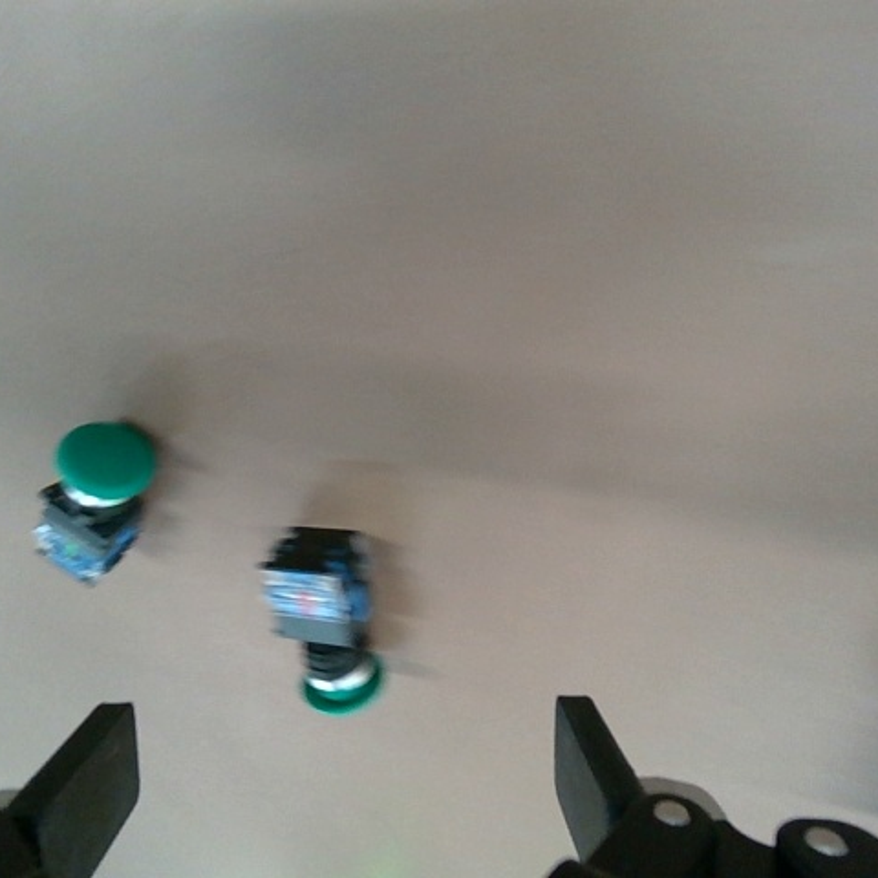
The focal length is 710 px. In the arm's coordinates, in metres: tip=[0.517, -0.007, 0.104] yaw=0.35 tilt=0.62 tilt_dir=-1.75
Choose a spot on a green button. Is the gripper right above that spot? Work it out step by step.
Green button: at (107, 461)
Spot straight below the gripper: (470, 452)
Gap right in the picture ≈ -0.144 m
Gap up in the picture ≈ -0.022 m
Picture right, in the arm's axes = (cos(yaw), sin(yaw)) = (cos(0.35), sin(0.35)) = (0.939, 0.343)
Picture up, in the arm's axes = (-sin(yaw), cos(yaw)) = (-0.343, 0.939)
Move = gap right × picture right + gap up × picture up = -0.144 × (0.939, 0.343) + (-0.022) × (-0.343, 0.939) = (-0.128, -0.070) m
Goal = tip + move = (0.517, -0.007) + (-0.128, -0.070) = (0.389, -0.077) m
Length of the move = √((-0.128)² + (-0.070)²) = 0.146 m
Lined up (within 0.02 m)? 0.146 ≥ 0.02, so no
